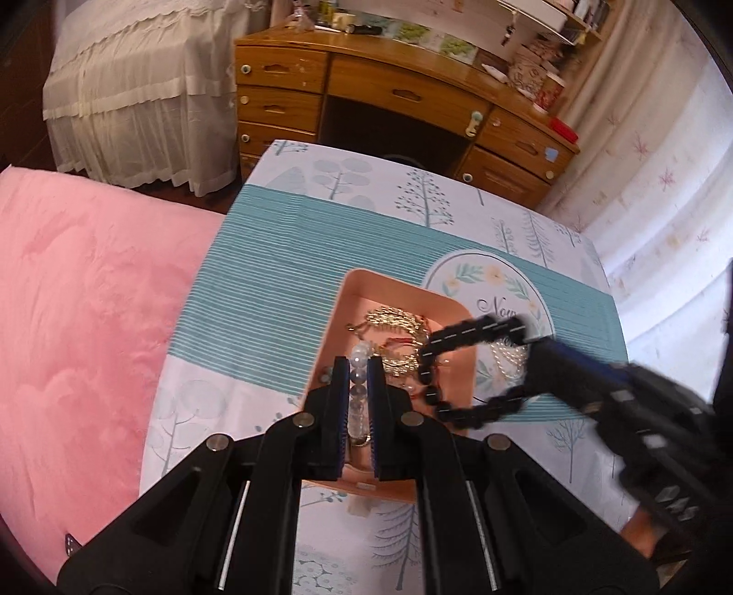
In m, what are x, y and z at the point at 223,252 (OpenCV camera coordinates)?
(-0.146, -0.037, 0.276)

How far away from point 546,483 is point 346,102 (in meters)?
0.954

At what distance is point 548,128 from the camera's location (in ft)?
2.067

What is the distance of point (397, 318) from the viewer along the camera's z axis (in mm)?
271

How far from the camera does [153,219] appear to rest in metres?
0.419

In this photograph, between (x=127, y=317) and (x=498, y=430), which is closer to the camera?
(x=498, y=430)

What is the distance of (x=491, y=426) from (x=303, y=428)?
9.56 inches

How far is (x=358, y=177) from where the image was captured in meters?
0.378

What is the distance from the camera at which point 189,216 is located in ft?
1.441

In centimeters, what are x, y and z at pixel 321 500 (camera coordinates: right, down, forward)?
(-3.1, 17.4, 18.0)

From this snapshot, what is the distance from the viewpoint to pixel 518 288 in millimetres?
335

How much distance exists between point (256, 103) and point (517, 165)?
924 mm

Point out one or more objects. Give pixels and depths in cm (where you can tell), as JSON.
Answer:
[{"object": "teal striped cloth", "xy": [275, 274], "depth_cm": 27.7}, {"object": "pink jewelry tray", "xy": [341, 316]}, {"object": "wooden desk", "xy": [394, 91], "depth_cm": 69.0}, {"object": "white pearl bracelet", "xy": [358, 398]}, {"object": "pink bed", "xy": [78, 297]}]

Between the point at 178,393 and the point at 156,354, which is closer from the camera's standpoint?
the point at 178,393

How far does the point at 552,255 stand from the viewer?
1.285ft

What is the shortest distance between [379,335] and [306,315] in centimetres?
7.1

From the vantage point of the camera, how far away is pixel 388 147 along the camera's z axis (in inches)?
34.18
